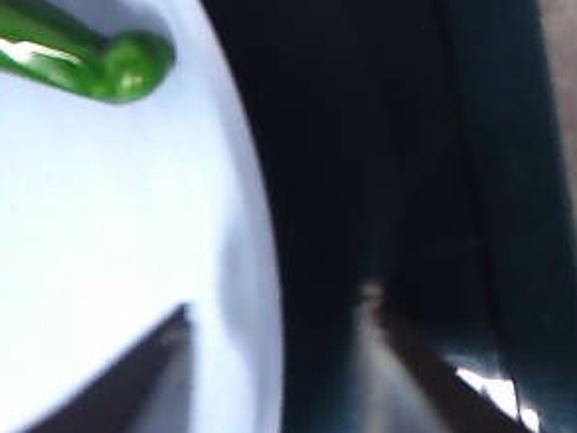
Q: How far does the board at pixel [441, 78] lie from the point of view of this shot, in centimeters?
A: Roughly 13.1 centimeters.
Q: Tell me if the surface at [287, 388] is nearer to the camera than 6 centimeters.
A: No.
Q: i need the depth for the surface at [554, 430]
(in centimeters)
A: Roughly 13.6 centimeters.
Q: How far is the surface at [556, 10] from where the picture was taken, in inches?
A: Roughly 4.9 inches.
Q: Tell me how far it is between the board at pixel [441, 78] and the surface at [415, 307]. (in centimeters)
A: Roughly 3.6 centimeters.
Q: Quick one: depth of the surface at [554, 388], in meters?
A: Roughly 0.134 meters.
